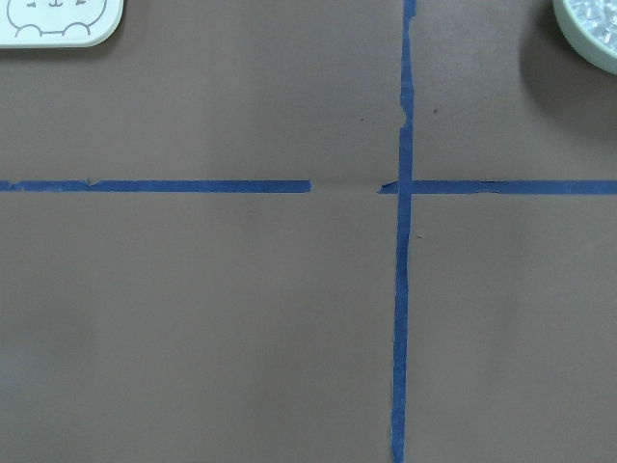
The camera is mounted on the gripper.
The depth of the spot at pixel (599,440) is 30cm.
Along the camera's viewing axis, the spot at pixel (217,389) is 35cm out.
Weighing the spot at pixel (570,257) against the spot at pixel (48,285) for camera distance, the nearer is the spot at pixel (570,257).
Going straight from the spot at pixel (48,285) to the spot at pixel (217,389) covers 18cm.
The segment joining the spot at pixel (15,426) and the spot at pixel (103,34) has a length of 35cm.
